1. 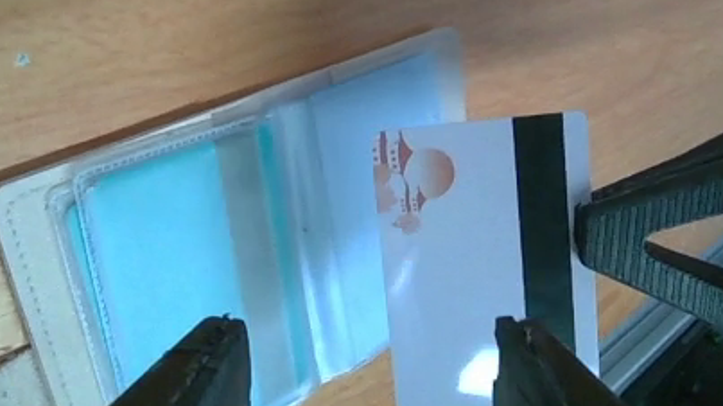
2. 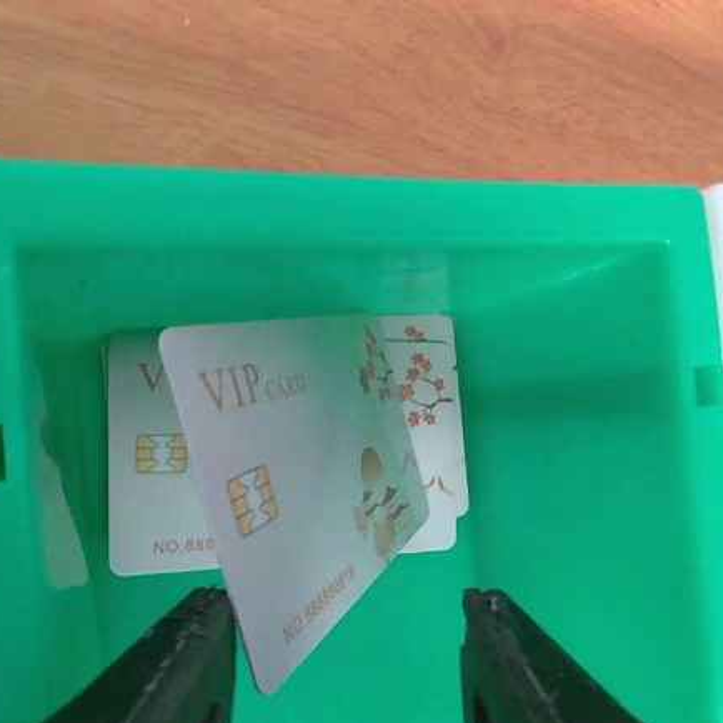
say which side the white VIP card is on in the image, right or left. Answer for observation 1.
Right.
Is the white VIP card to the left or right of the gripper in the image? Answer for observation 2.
Left.
